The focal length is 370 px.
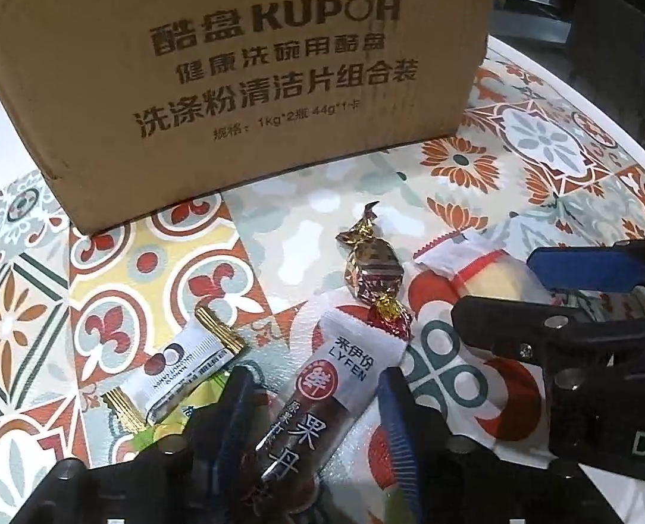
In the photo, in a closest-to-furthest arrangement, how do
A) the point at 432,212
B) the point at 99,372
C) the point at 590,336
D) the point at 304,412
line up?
the point at 590,336 < the point at 304,412 < the point at 99,372 < the point at 432,212

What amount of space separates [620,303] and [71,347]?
27.4 cm

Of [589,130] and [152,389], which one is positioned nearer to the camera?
[152,389]

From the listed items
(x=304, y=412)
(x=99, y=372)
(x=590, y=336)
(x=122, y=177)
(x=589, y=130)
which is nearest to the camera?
(x=590, y=336)

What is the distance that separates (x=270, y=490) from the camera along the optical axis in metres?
0.09

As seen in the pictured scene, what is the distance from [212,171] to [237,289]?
6.2 cm

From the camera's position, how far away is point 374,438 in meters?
0.12

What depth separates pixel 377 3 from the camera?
125 mm

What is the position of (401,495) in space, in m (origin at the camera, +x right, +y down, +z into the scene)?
(0.028, 0.079, 0.104)

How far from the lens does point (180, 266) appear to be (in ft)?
0.52

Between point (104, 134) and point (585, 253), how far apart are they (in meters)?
0.20

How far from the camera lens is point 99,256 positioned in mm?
161

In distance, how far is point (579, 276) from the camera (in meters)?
0.13

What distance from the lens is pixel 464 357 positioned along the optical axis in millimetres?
134

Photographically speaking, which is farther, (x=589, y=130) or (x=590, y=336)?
(x=589, y=130)

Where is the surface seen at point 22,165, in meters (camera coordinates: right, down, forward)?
(-0.244, -0.084, 0.217)

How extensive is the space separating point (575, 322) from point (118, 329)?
0.17m

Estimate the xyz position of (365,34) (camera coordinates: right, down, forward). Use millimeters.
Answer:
(19, -100, 137)

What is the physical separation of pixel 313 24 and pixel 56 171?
0.12 m

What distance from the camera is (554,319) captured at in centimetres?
8.5

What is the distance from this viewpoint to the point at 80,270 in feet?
0.51

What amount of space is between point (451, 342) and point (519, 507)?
0.270ft

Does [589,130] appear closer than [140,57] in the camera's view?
No
